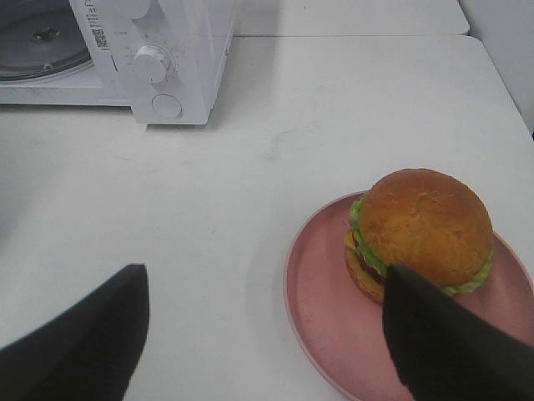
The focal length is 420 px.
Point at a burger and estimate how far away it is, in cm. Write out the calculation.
Pixel: (422, 222)
Edges: (344, 241), (491, 227)
Size in the image = √((491 - 344)² + (241 - 227)²) = 148 px
Physical size ≈ 11.5 cm
Depth = focal length · physical size / size in the image = 420 · 11.5 / 148 = 32.6 cm
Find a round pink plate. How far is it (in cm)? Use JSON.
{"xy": [322, 283], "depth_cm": 38.8}
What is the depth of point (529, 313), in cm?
34.6
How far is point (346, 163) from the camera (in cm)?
49.8
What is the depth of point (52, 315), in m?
0.386
